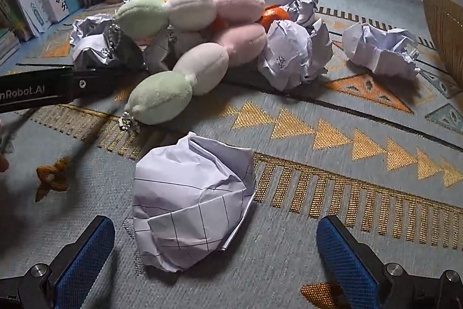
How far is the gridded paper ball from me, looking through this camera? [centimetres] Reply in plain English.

The range from the camera to the gridded paper ball is 9.4 centimetres.

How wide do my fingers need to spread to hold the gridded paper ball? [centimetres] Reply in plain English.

The real-world width of the gridded paper ball is close to 5.5 centimetres.

